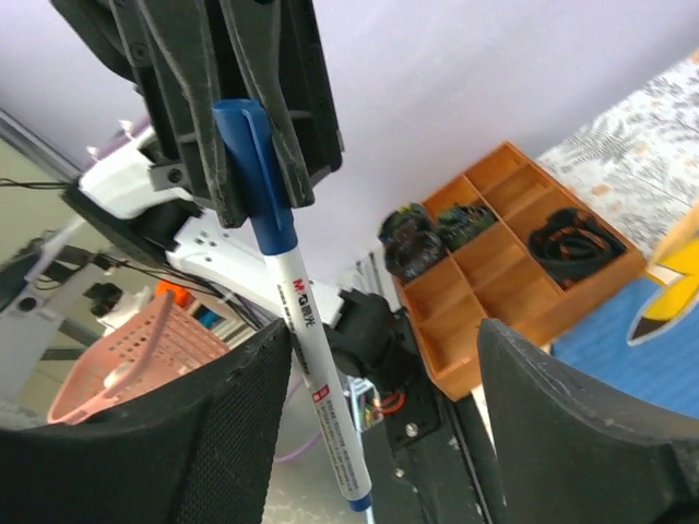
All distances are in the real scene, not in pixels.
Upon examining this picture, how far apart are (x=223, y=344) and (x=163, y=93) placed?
2.710 ft

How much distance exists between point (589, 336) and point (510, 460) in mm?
414

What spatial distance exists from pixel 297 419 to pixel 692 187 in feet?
1.987

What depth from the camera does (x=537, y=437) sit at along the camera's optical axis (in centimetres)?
8.4

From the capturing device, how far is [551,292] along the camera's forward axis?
55.0cm

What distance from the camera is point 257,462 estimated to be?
0.106 meters

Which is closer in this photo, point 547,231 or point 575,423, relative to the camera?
point 575,423

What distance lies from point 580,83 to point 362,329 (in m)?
0.547

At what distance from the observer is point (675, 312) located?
0.423 meters

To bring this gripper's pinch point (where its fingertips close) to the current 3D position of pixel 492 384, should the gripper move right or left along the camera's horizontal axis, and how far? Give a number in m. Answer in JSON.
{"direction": "right", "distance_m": 0.026}

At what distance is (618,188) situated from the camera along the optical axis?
0.592 metres

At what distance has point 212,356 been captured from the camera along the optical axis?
908 millimetres

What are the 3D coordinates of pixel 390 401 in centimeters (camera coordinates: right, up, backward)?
(5.3, -17.7, -59.6)

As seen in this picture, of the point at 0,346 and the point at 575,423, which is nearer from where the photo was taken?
the point at 575,423

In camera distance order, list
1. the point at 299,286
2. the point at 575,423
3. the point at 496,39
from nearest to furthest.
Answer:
the point at 575,423
the point at 299,286
the point at 496,39

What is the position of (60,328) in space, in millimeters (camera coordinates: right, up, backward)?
(-1479, -341, -2540)

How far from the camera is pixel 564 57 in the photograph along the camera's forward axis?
0.706 metres

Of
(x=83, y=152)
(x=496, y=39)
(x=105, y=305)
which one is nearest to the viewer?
(x=496, y=39)

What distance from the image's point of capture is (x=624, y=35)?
0.694 meters

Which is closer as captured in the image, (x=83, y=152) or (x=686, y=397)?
(x=686, y=397)

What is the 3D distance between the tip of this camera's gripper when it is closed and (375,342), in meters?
0.404

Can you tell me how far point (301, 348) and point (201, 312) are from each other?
100.5cm

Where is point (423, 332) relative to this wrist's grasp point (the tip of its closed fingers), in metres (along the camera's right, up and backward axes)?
(0.084, -0.071, -0.456)

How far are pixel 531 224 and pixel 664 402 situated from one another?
291mm

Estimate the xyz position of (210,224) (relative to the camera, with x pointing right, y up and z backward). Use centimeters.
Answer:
(-15.2, 4.1, -53.5)

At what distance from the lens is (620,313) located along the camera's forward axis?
0.457m

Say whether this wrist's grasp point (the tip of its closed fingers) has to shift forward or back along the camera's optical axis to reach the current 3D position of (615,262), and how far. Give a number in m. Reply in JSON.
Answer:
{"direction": "forward", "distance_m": 0.316}
